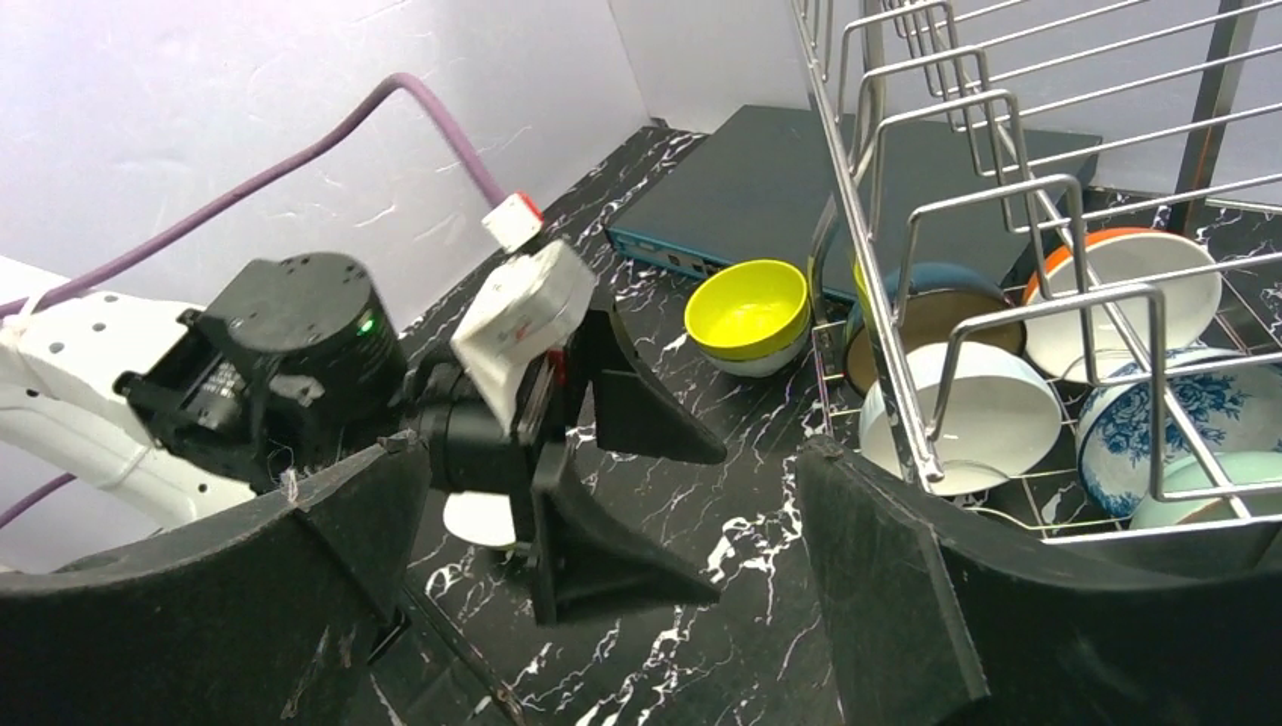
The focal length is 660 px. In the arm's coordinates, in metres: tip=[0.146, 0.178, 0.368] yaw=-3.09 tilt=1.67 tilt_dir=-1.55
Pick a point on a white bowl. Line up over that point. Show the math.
White bowl: pixel (1003, 419)
Spot straight below the gripper: below the picture
Error right in the picture ≈ 0.159 m
Error up in the picture ≈ 0.177 m
Picture right, in the arm's axes = (cos(yaw), sin(yaw)) = (cos(-3.09), sin(-3.09)) = (-0.999, -0.052)
Picture up, in the arm's axes = (-sin(yaw), cos(yaw)) = (0.052, -0.999)
Move = error right × picture right + error up × picture up = 0.159 × (-0.999, -0.052) + 0.177 × (0.052, -0.999) = (-0.150, -0.185) m
Goal = tip + move = (0.146, 0.178) + (-0.150, -0.185) = (-0.004, -0.007) m
Distance to move = √((-0.150)² + (-0.185)²) = 0.238 m
Lined up to begin with (within 0.02 m)? 0.238 ≥ 0.02, so no
